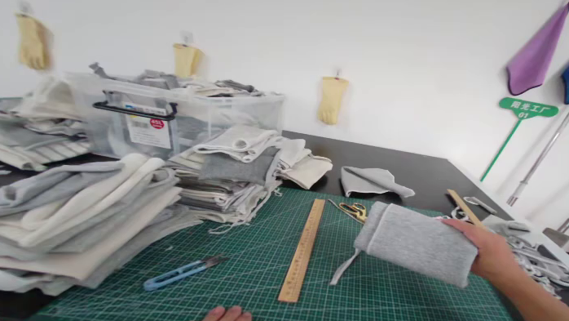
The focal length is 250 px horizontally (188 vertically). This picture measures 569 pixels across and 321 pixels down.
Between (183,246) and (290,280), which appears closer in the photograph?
(290,280)

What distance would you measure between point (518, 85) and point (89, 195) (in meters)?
1.593

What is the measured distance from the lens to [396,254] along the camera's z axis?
316 millimetres

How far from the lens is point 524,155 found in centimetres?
113.8

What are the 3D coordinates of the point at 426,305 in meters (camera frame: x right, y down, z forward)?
(0.213, 0.298, 0.327)

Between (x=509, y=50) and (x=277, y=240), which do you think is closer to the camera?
(x=277, y=240)

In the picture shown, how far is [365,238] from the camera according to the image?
0.355 meters

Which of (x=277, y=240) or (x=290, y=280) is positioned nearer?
(x=290, y=280)

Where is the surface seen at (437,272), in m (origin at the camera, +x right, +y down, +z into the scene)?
(0.194, 0.193, 0.275)

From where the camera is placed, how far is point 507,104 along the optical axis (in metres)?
1.078

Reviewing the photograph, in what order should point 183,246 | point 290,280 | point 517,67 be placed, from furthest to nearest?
point 517,67 → point 183,246 → point 290,280

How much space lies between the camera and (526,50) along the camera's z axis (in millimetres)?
933

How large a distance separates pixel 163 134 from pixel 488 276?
2.634 ft

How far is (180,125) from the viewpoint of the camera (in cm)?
75.0

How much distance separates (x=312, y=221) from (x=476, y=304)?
1.174 ft

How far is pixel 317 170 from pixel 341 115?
0.754m

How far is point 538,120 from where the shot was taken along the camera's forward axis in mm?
1061

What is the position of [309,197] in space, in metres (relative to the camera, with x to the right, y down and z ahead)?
(0.069, 0.132, 0.677)

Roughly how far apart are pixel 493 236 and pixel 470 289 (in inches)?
8.05

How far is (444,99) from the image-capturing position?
1243 mm

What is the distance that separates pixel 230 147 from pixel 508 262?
504 millimetres

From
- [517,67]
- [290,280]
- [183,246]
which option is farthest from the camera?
[517,67]

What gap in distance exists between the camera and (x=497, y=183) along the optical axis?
1.227 m
